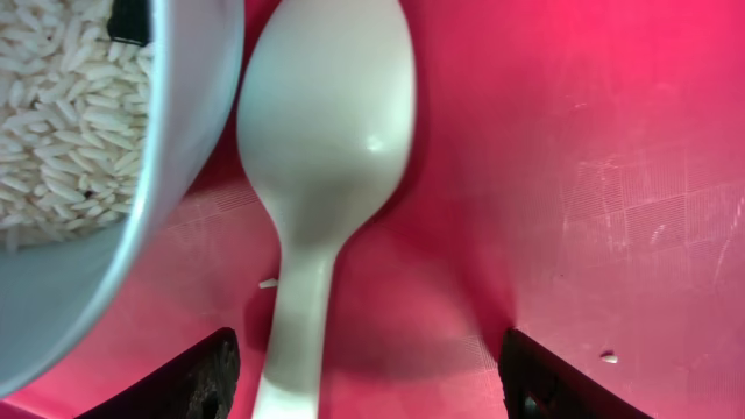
Prompt: A person stands in front of the camera, facing it. Which of their hands, right or left, is farther from the bowl at (61, 277)?
Response: Left

Prompt: The bowl at (61, 277) would vanish from the frame earliest under a pan in which direction, left or right?
Response: Right

